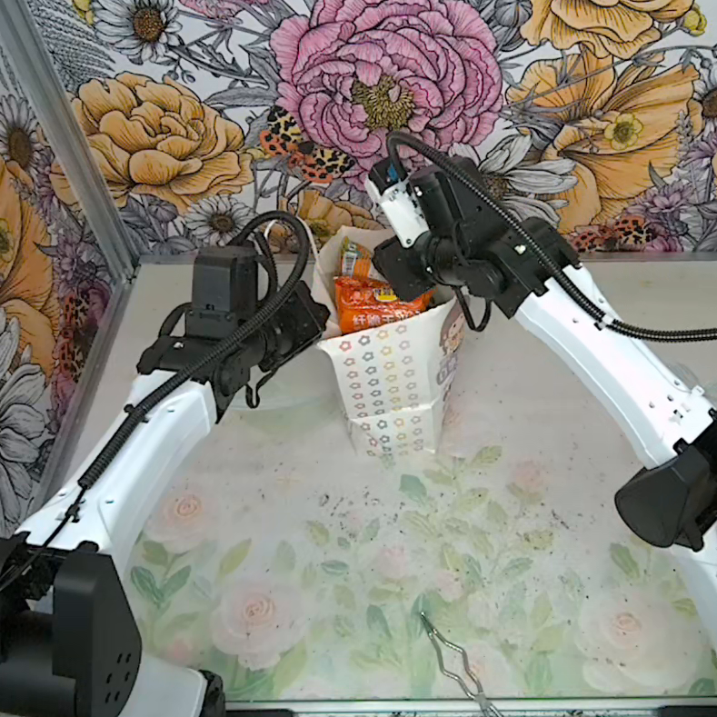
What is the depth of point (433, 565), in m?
0.891
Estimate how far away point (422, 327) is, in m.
0.812
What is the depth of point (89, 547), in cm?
44.3
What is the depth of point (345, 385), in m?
0.850
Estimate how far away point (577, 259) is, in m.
0.612
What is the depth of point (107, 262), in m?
1.229
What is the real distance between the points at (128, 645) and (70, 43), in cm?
84.0
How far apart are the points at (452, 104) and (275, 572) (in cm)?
70.8
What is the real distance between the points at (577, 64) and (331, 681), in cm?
87.7
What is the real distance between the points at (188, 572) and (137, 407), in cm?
43.7
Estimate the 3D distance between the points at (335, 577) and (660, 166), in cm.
80.7
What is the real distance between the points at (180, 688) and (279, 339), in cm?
33.6
